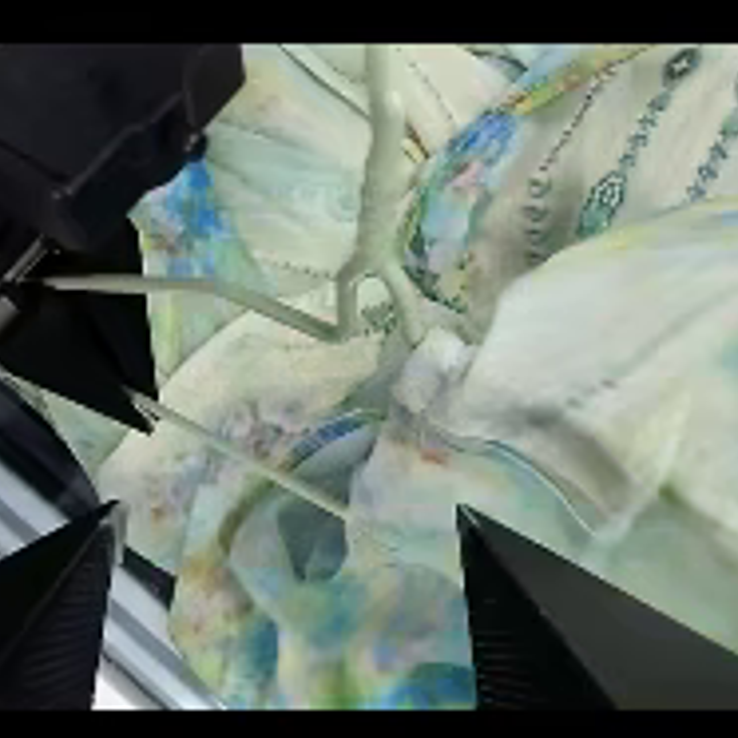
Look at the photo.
Would the spot at pixel (x=1, y=398) be more than 0.2 metres from the camera in this shot? Answer: yes
Between the spot at pixel (x=13, y=482) and the spot at pixel (x=430, y=232), how far is it? Give it in meters. Reply in plain English. Answer: The estimated distance from the spot at pixel (x=13, y=482) to the spot at pixel (x=430, y=232) is 0.26 metres.
What's the z-distance of the spot at pixel (x=160, y=521) from the camera? Give it in meters. Reply in plain English. Answer: In this image, the depth of the spot at pixel (x=160, y=521) is roughly 0.44 metres.
Which of the spot at pixel (x=121, y=335) and the spot at pixel (x=287, y=204) is the camera farther from? Reply in plain English. Answer: Of the spot at pixel (x=121, y=335) and the spot at pixel (x=287, y=204), the camera is farther from the spot at pixel (x=287, y=204).
